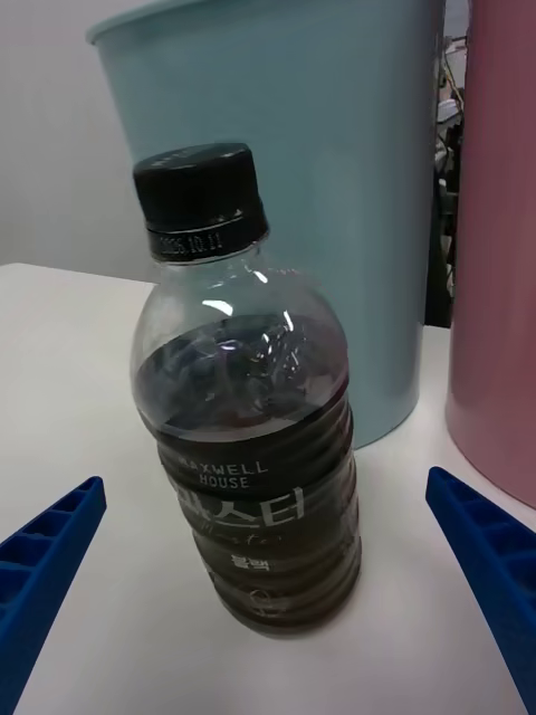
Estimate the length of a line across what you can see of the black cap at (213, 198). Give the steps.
Actual size ≈ 2.8 cm
Edges: (144, 215), (257, 189)
Size in pixels = √((257 - 144)² + (215 - 189)²) = 116 px
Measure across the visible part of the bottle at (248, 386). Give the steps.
Actual size ≈ 6.2 cm
Edges: (134, 396), (347, 379)
Size in pixels = √((347 - 134)² + (396 - 379)²) = 214 px
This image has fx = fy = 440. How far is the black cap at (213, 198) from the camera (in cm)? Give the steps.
Depth = focal length · actual size / size in pixels = 440 · 2.8 / 116 = 10.6 cm
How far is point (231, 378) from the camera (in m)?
0.111
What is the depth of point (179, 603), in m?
0.201
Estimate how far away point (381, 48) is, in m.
0.152
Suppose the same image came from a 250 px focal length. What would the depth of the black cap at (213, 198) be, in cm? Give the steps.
Depth = focal length · actual size / size in pixels = 250 · 2.8 / 116 = 6.0 cm
